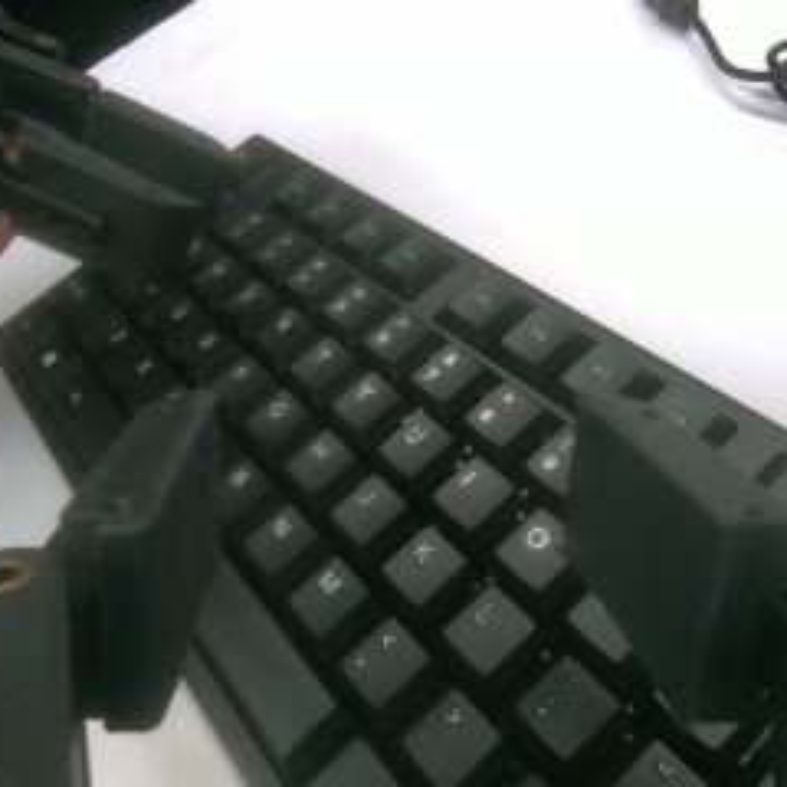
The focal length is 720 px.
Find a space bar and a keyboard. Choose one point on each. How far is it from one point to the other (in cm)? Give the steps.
Space bar: pixel (293, 719), depth ≈ 14.0 cm
Keyboard: pixel (411, 660), depth ≈ 13.9 cm
Gap across the image ≈ 2.6 cm
Depth gap = 14.0 - 13.9 = 0.1 cm
Straight-line distance = sqrt(gap across the image^2 + depth gap^2) = sqrt(2.6^2 + 0.1^2) = 2.6 cm
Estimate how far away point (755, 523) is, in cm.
6.8
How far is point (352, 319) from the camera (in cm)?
19.7
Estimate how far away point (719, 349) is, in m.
0.185
